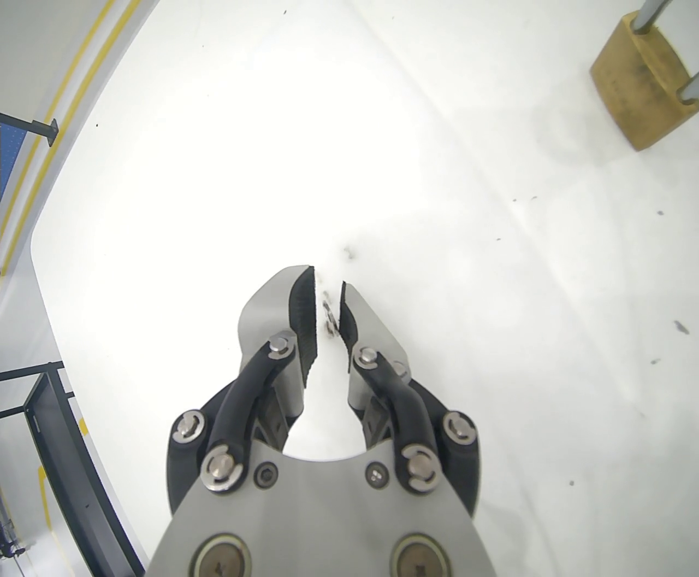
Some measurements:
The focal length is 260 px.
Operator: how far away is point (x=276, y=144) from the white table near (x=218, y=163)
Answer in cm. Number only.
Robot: 5.2
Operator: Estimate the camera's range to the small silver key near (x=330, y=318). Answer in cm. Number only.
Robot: 16.1
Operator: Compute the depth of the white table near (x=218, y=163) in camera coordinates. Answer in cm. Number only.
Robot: 19.3
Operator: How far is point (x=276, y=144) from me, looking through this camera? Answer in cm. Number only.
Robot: 17.3
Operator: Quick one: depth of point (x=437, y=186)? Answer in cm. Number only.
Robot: 13.6
